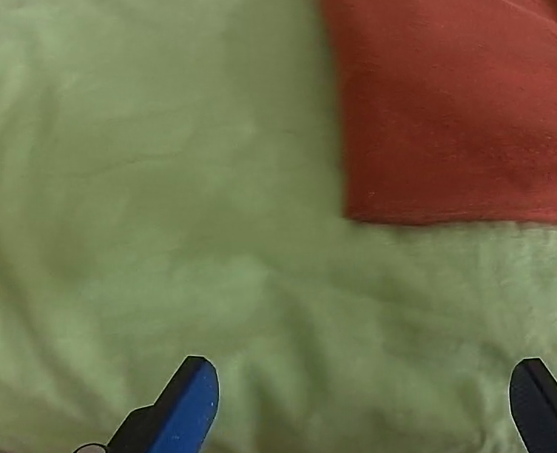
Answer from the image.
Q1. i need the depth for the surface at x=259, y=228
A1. It's roughly 19.4 cm from the lens.

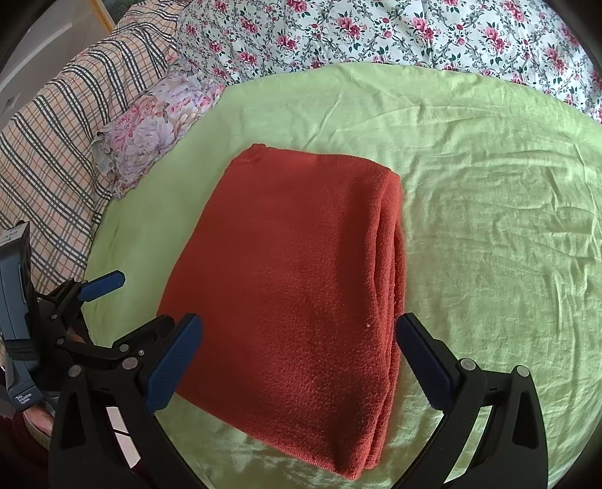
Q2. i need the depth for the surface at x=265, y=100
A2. It's roughly 40.3 cm from the lens.

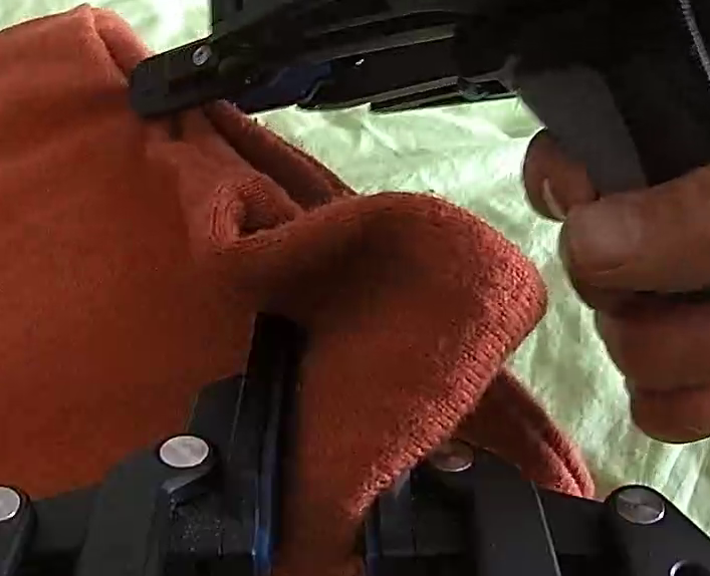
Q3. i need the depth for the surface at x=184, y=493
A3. It's roughly 7.5 cm from the lens.

